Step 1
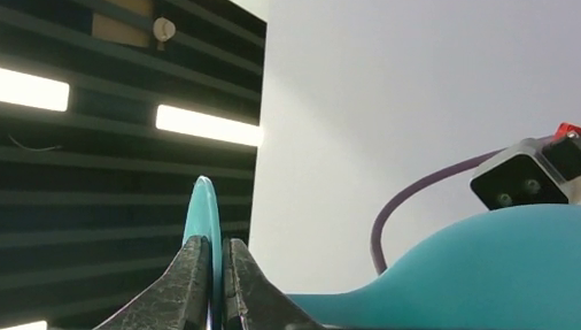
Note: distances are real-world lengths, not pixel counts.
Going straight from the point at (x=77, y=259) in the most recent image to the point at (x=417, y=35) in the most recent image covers 5 feet.
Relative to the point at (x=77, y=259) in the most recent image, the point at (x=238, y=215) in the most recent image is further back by 3 feet.
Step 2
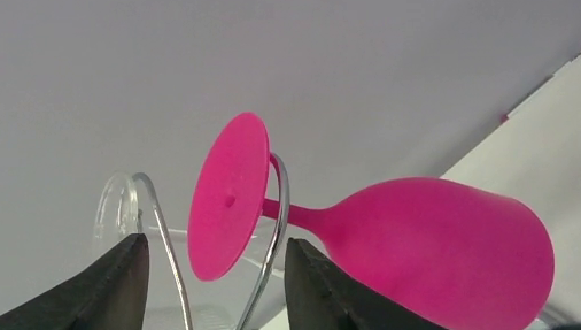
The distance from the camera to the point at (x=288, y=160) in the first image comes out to 3 feet.
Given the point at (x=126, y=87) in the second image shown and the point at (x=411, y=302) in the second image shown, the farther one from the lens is the point at (x=126, y=87) in the second image shown.
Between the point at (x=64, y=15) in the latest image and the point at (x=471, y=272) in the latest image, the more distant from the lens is the point at (x=64, y=15) in the latest image.
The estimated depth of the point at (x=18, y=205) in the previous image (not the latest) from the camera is 5 feet.
